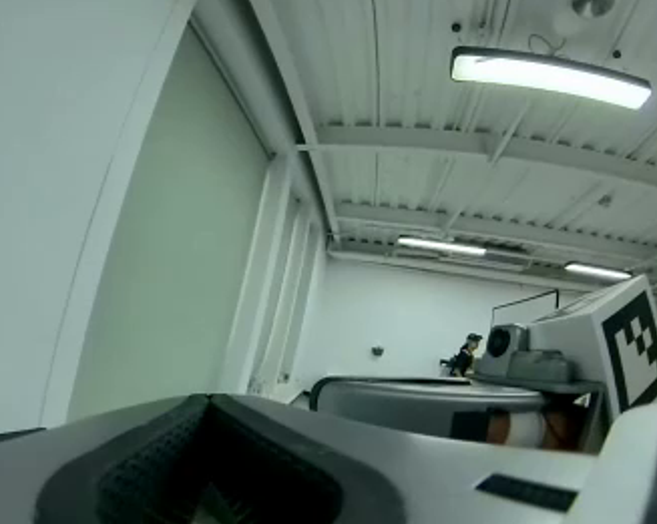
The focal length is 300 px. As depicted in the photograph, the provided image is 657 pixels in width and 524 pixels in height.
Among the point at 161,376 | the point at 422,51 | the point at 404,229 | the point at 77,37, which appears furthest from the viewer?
the point at 404,229

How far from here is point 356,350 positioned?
4.89 meters

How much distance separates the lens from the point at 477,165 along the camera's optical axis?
3098 mm

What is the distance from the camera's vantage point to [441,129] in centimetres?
263.5

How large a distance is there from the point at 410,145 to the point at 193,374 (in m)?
2.47

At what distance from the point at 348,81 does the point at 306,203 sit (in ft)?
5.49

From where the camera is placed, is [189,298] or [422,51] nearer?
[189,298]

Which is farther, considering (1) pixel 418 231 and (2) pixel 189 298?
(1) pixel 418 231

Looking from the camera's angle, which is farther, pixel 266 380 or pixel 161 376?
pixel 266 380

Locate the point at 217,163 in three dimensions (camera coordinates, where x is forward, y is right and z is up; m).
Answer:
(1.674, -0.628, 0.599)

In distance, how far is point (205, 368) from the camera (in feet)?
6.28

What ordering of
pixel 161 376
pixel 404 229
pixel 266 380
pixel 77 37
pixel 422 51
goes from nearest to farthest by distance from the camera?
pixel 77 37
pixel 161 376
pixel 422 51
pixel 266 380
pixel 404 229

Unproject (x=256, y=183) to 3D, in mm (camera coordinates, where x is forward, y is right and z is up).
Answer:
(2351, -552, 634)

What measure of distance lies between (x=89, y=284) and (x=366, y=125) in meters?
2.58

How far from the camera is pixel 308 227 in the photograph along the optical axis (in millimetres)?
3720

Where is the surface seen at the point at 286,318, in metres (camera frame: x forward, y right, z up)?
(3.496, -0.462, -0.651)

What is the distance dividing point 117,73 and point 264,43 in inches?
53.52

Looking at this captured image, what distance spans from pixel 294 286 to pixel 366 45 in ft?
8.40

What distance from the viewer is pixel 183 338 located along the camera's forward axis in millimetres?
1552

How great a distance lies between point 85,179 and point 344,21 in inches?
69.75

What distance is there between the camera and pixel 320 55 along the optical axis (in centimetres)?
188.4

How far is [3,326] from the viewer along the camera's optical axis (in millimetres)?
406

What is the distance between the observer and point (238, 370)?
2220mm
